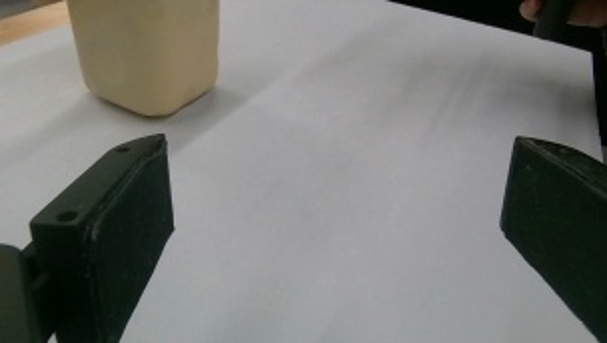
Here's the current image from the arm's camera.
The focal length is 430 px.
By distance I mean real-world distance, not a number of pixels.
Point 92,86 and point 598,212 sit about 12.5 inches from each other.
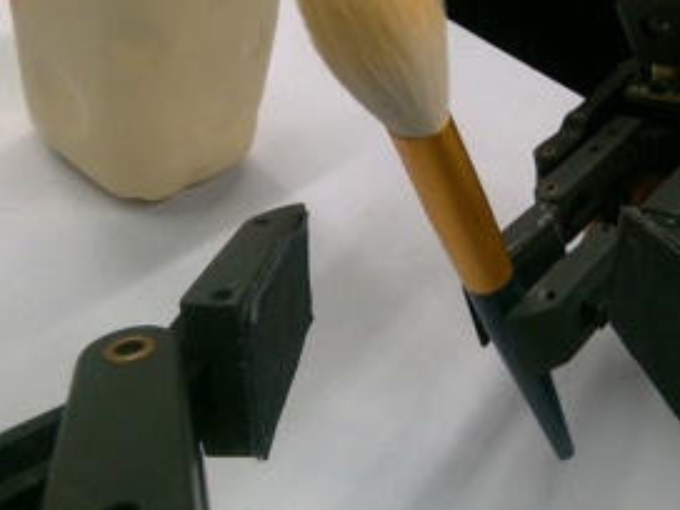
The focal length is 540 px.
Point 441,293 and point 426,8 sit about 8.1 inches from each other.
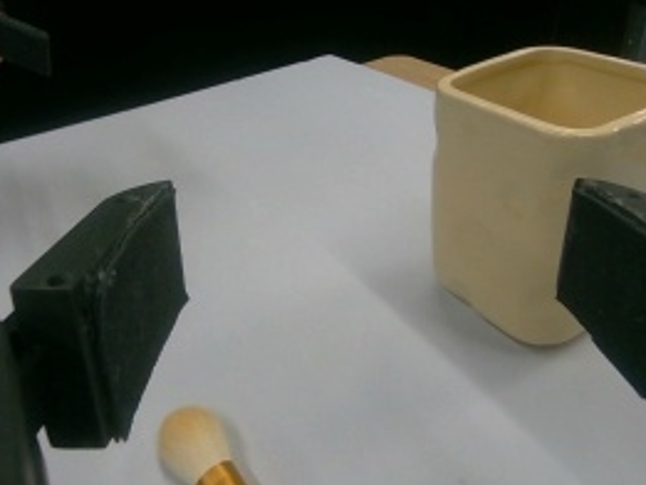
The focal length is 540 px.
Point 456,300 and point 184,397 sit about 5.6 inches from each other.
